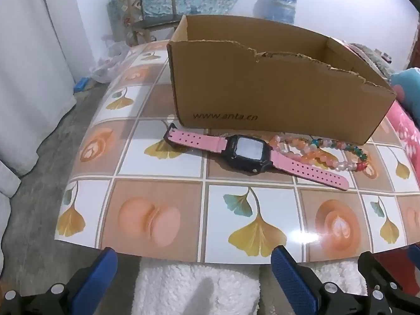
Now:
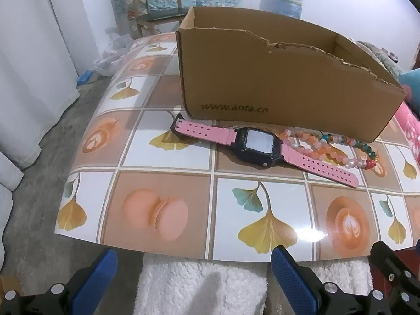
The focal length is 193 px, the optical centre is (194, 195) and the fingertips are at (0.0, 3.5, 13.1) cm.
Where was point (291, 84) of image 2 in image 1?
[280, 92]
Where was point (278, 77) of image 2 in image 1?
[266, 85]
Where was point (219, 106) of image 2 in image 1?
[210, 115]
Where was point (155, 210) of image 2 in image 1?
[149, 217]
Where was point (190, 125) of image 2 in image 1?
[182, 134]
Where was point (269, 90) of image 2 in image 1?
[258, 98]
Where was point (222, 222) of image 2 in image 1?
[213, 227]
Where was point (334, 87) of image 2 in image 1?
[322, 92]
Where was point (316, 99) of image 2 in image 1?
[305, 105]
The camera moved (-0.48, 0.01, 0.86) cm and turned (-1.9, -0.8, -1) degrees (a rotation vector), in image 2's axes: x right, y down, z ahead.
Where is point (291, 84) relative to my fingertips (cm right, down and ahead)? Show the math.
Same point in image 1: (280, 92)
Lens distortion: too large to triangulate
Estimated depth ≈ 16.6 cm
Right of the camera ≈ 10.6 cm
Down from the camera ≈ -12.1 cm
From the fingertips = (right, down, depth) − fingertips = (10.6, -12.1, 16.6) − (0.0, 3.5, 13.1) = (10.6, -15.6, 3.5) cm
Between the fingers? no
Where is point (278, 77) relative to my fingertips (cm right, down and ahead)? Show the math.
Same point in image 1: (266, 85)
Lens distortion: too large to triangulate
Estimated depth ≈ 16.1 cm
Right of the camera ≈ 8.7 cm
Down from the camera ≈ -12.4 cm
From the fingertips = (right, down, depth) − fingertips = (8.7, -12.4, 16.1) − (0.0, 3.5, 13.1) = (8.7, -15.9, 3.0) cm
Between the fingers? no
